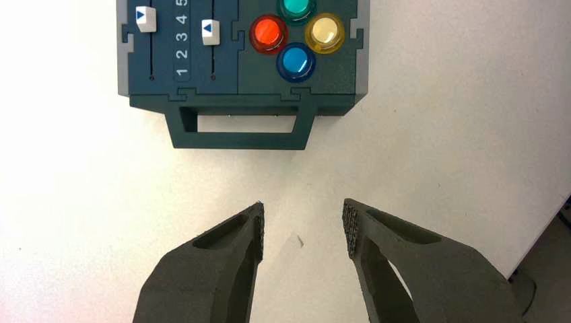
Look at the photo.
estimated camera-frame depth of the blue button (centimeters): 23.3
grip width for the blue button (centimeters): 3.1
